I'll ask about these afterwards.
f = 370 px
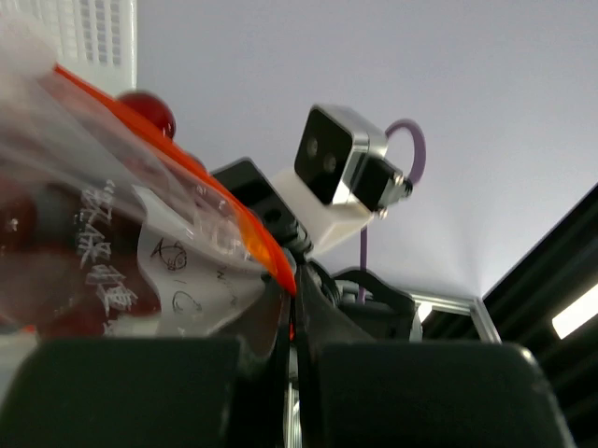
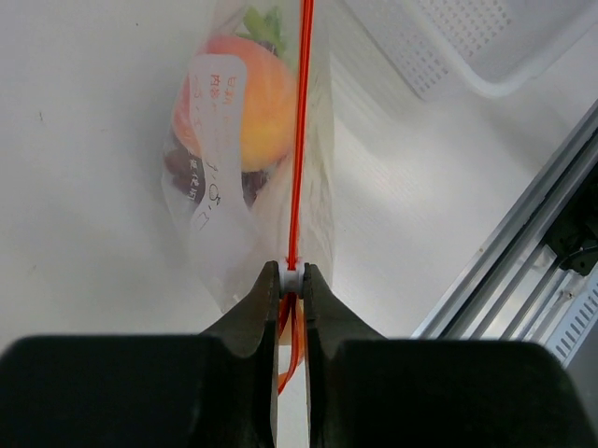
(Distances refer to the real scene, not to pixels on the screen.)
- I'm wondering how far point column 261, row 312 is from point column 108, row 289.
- 10.5 in
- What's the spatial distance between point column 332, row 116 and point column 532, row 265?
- 11.4 in
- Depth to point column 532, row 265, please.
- 16.6 in
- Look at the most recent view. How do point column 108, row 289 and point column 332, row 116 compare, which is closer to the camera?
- point column 108, row 289
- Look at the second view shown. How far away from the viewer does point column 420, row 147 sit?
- 15.8 in
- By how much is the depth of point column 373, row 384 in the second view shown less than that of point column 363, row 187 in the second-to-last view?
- 5.7 in
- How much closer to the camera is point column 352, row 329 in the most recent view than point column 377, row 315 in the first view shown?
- 4.8 in
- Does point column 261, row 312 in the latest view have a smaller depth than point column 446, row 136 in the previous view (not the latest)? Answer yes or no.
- yes
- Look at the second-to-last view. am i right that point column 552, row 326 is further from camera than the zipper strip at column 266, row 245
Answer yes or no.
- yes
